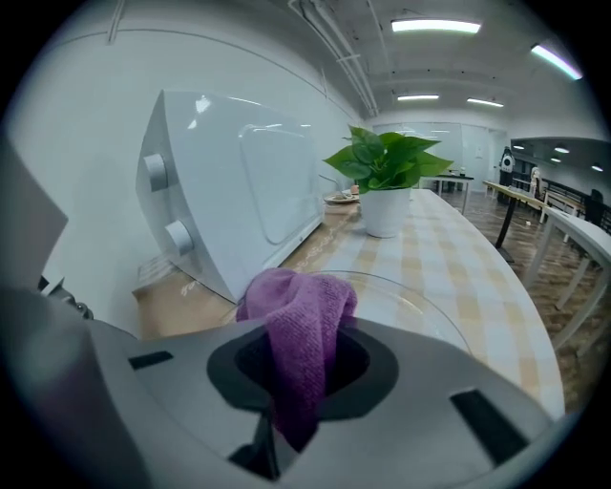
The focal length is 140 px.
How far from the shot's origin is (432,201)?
16.40 inches

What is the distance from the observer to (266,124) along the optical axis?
0.542 ft

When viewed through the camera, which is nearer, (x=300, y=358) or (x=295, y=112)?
(x=300, y=358)

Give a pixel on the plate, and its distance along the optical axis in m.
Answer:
(420,310), 0.120 m

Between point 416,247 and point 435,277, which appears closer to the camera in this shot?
point 435,277

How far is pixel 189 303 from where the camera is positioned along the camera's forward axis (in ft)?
0.619

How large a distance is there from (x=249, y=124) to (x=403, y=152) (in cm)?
22.2

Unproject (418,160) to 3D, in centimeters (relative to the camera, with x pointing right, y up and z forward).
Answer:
(17.2, 12.3, 16.6)

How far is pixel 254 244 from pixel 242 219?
1.44 inches

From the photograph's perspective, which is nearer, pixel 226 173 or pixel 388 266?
pixel 226 173

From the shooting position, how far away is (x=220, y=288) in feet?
0.539

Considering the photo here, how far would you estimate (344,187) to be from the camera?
2.654m

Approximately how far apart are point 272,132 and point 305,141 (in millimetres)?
106

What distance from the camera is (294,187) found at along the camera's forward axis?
0.790 ft

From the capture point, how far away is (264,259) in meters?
0.195

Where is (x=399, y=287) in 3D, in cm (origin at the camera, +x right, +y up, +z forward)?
(11.8, -5.6, 15.4)

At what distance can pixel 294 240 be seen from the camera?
260mm

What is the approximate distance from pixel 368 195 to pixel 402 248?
0.113m

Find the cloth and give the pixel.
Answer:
(298, 326)
